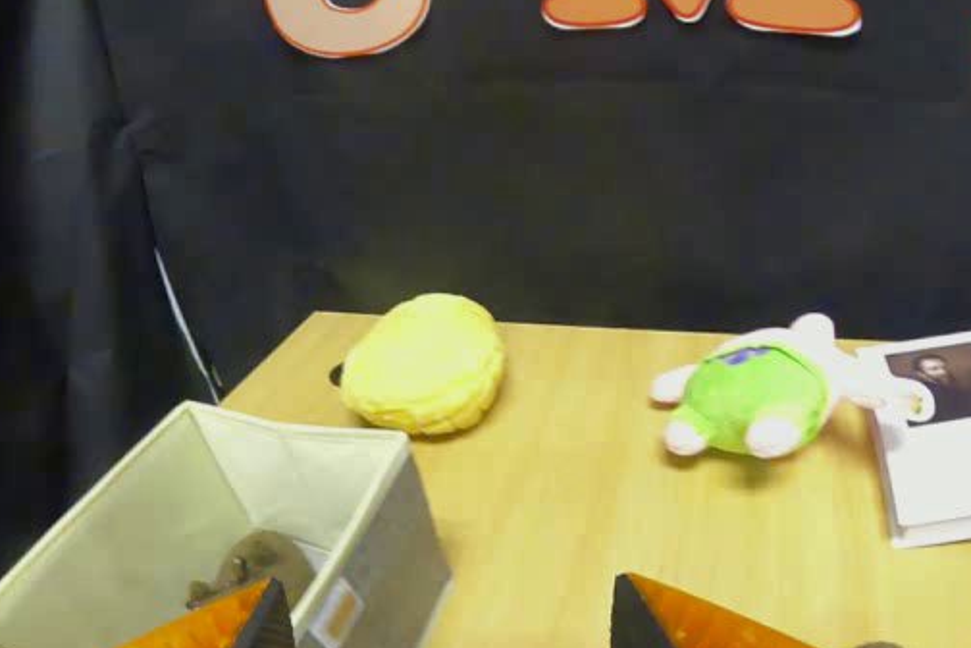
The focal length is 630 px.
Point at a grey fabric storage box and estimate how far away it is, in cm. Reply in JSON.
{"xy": [230, 473], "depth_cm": 46.9}
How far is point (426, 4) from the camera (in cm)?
67.0
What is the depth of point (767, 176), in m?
0.630
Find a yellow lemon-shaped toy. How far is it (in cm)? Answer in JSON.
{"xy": [419, 382], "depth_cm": 56.9}
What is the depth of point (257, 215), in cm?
96.0
